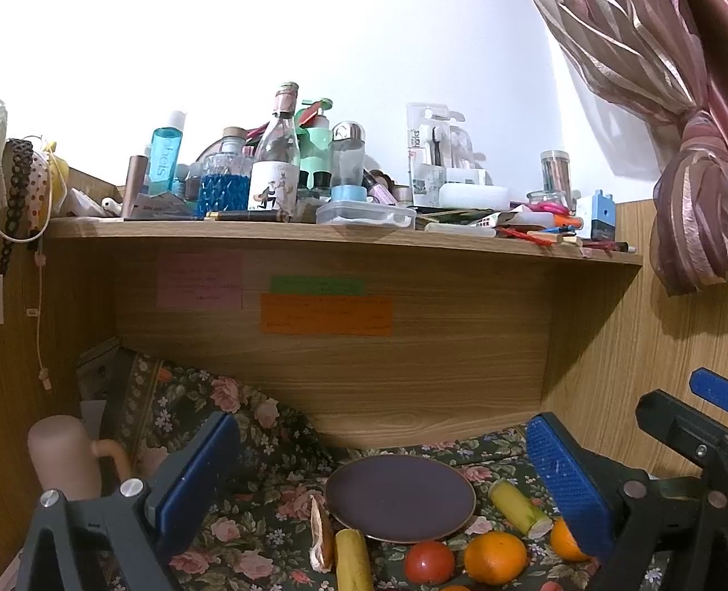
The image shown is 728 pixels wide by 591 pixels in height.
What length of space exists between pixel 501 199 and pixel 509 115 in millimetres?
346

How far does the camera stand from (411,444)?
1.839ft

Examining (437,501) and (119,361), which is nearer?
(119,361)

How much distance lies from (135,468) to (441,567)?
366mm

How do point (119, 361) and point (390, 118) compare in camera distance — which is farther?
point (390, 118)

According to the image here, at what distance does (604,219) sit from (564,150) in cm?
26.6

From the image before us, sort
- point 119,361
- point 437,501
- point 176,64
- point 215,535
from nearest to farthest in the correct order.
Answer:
point 215,535 < point 119,361 < point 437,501 < point 176,64

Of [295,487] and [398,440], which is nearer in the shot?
[295,487]

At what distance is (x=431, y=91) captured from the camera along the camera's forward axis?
538 mm

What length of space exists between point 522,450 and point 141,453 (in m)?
0.587

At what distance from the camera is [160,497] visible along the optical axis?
58 mm

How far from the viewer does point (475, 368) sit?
1.891ft

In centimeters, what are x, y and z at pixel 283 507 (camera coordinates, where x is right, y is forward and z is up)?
(-10.5, 36.5, -26.4)

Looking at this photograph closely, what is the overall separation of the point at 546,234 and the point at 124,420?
1.817ft

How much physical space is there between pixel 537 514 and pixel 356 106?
0.648 meters

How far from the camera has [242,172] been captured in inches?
13.24

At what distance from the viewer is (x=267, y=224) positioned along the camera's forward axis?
0.970 feet

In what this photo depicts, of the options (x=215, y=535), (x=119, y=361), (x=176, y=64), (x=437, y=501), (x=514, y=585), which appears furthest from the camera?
(x=176, y=64)

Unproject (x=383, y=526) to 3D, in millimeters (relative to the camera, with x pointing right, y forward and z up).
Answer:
(19, 330, -265)

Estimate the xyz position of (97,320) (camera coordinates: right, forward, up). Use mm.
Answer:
(-401, 401, -30)

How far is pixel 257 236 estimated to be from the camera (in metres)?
0.295

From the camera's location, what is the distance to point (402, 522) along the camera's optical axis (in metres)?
0.339

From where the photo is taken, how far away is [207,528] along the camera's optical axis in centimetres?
29.7
